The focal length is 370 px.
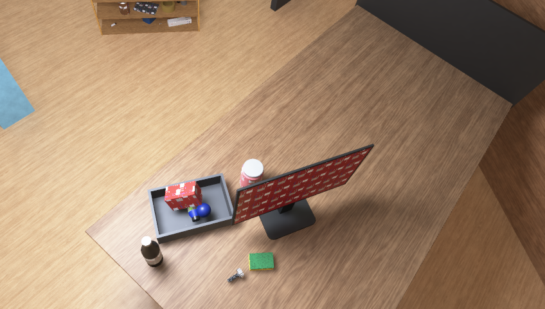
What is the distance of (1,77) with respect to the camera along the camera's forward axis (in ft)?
7.090

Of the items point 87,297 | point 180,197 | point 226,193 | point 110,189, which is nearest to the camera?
point 180,197

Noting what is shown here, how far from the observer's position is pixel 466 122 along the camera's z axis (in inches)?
77.60

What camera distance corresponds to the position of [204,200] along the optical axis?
152.5cm

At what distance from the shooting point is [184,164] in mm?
1595

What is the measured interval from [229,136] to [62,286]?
1.274m

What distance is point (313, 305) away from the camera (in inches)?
54.64

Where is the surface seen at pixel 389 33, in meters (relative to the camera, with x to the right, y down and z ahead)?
(0.706, -0.730, 2.236)

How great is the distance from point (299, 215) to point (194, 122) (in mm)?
1386

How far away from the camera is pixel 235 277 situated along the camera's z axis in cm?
137.3

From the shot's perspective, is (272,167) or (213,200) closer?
(213,200)

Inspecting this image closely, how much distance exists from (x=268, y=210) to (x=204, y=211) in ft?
0.822

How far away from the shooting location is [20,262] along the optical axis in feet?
6.676

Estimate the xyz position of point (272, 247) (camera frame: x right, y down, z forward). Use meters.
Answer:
(-0.001, 0.370, 1.473)

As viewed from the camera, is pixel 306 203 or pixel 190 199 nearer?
pixel 190 199

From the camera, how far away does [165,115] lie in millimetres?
2651

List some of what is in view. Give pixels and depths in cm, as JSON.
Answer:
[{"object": "monitor", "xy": [294, 192], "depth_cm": 133.1}, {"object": "ball", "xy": [203, 210], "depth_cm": 141.6}, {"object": "jar", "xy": [251, 172], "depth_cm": 146.4}, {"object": "bottle", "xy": [151, 252], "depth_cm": 123.6}]

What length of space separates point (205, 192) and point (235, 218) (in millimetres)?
283
